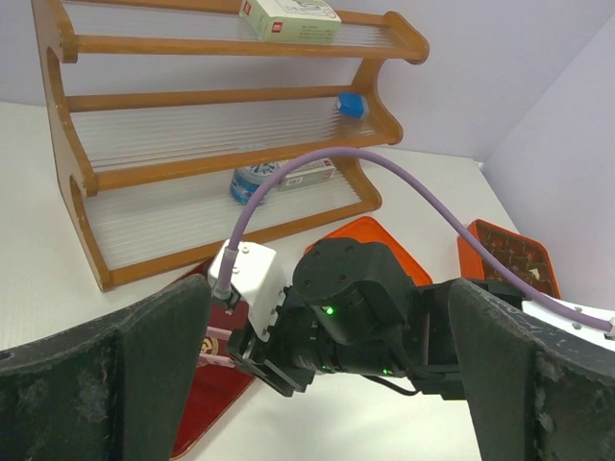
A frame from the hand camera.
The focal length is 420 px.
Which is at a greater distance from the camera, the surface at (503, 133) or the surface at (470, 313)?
surface at (503, 133)
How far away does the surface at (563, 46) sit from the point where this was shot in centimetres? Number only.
83.0
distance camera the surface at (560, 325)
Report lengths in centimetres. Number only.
28.0
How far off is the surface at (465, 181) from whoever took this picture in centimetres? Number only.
99.0
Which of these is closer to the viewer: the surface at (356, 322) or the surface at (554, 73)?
surface at (356, 322)
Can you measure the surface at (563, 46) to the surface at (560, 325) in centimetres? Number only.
80.3
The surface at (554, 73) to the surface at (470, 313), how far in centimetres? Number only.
99.4
